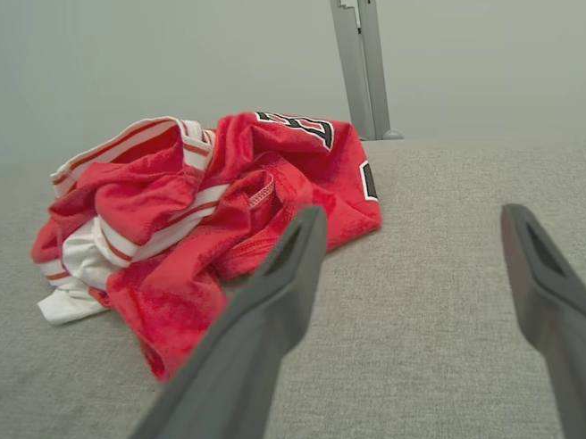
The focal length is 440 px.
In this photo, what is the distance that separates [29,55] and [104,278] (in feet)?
2.63

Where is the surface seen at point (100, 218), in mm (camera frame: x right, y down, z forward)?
(-111, -2, 291)

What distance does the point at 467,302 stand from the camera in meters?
0.25

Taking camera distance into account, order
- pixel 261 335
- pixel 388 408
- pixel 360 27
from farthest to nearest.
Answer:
pixel 360 27 → pixel 388 408 → pixel 261 335

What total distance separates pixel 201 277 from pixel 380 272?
10.8 centimetres

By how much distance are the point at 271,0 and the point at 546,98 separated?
492mm

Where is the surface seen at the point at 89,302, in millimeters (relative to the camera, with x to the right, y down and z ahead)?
(-130, 54, 330)

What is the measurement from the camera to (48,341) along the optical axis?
12.44 inches

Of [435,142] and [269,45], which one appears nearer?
[435,142]

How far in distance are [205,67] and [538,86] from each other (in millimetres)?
587

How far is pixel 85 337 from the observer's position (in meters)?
0.31

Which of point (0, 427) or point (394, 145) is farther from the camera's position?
point (394, 145)

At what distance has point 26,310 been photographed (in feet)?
1.14

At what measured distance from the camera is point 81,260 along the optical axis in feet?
1.00

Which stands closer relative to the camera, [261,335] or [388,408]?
[261,335]

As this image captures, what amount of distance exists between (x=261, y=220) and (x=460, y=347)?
0.16 meters

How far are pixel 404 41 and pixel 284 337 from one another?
2.345 feet

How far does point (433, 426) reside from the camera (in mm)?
201

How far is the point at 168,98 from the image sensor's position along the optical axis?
0.89m

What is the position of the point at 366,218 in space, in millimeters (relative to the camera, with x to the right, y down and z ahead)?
(53, 0, 316)

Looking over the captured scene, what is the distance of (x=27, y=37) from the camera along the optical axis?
35.33 inches

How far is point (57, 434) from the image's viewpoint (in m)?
0.26

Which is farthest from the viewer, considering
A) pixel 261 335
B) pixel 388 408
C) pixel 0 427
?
pixel 0 427
